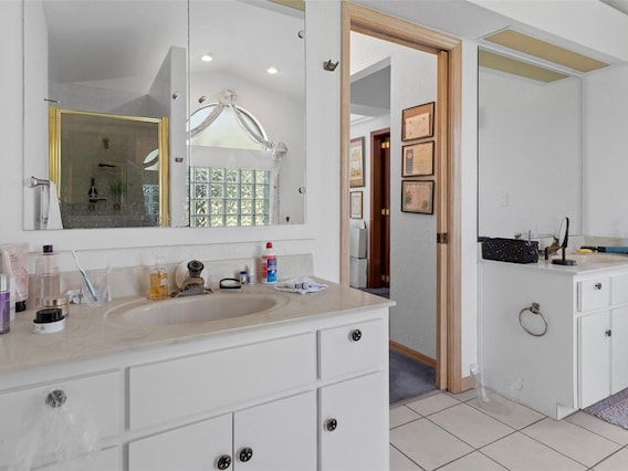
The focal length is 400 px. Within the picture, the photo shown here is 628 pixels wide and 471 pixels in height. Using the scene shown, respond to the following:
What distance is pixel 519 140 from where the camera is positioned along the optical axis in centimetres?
285

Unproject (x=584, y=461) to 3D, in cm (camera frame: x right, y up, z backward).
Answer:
(119, -100, -182)

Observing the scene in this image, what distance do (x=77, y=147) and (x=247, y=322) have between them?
86 cm

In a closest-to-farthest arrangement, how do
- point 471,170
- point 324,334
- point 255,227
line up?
point 324,334 < point 255,227 < point 471,170

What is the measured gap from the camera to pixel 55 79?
134cm

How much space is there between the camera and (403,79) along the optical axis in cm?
305

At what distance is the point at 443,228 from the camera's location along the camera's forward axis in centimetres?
247

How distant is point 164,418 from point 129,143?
0.97 metres

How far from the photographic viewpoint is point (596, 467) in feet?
5.86

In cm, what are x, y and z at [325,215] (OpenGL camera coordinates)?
(5, 10, -192)

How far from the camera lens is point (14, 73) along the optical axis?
127 cm

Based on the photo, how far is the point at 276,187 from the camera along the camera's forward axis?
181 centimetres

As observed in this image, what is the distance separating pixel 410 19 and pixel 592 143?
1944 mm

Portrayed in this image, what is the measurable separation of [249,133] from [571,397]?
210 cm

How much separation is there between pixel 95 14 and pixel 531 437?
2.64m

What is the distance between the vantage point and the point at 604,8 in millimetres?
2738

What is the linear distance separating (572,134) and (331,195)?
2321 mm

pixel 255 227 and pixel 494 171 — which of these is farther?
pixel 494 171

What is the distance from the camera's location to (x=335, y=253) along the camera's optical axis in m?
1.95

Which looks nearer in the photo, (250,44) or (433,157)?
(250,44)

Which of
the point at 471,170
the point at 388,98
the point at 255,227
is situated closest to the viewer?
the point at 255,227

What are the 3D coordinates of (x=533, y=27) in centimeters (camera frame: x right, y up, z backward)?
(123, 117, -230)

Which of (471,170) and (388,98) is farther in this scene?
(388,98)
